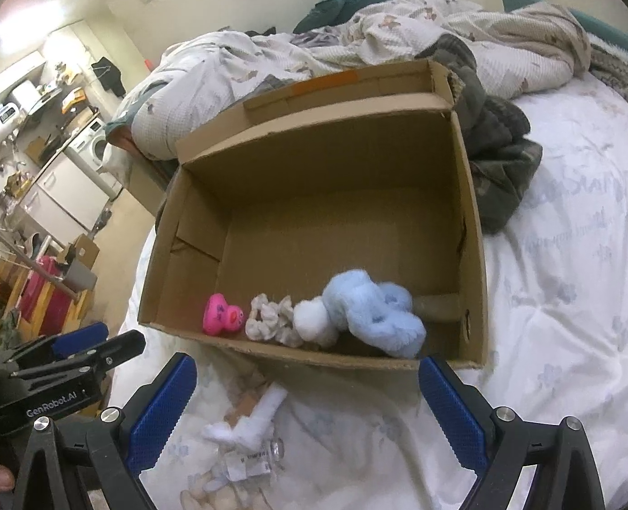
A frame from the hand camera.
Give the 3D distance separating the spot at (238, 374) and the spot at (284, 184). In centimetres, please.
Roughly 20.9 cm.
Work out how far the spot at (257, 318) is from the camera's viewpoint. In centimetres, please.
Somewhere near 26.2 cm.
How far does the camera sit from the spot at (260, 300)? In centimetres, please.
About 27.4 cm from the camera.
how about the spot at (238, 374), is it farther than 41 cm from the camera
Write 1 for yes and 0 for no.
0
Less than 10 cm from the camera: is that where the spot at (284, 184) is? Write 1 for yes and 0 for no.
0
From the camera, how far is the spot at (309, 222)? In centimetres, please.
It's 31.0 cm away.
